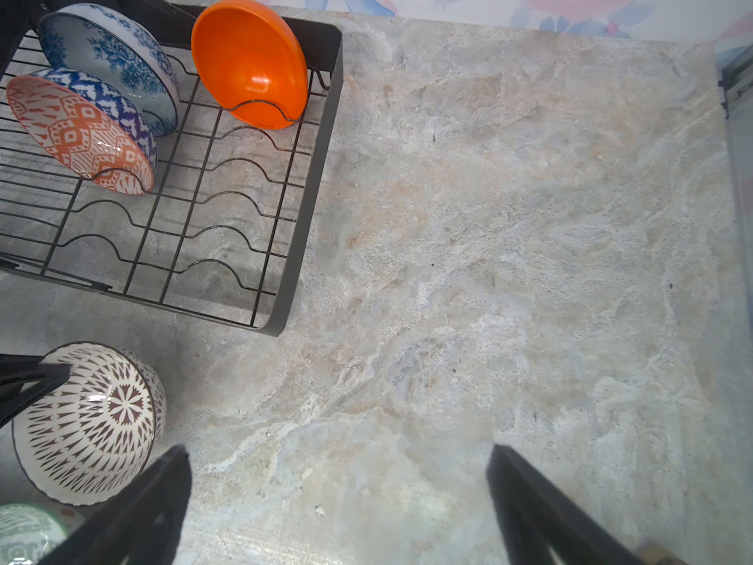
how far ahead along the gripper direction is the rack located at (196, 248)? It's 25.3 cm.
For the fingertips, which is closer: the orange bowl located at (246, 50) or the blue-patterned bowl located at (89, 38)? The nearer one: the orange bowl.
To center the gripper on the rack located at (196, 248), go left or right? The rack located at (196, 248)? left.
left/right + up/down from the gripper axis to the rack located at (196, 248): Shift 14.7 cm left and 3.2 cm down.
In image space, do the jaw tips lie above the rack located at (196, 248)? No.
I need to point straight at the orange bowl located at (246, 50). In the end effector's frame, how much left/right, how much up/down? Shift 8.5 cm left and 13.8 cm up.
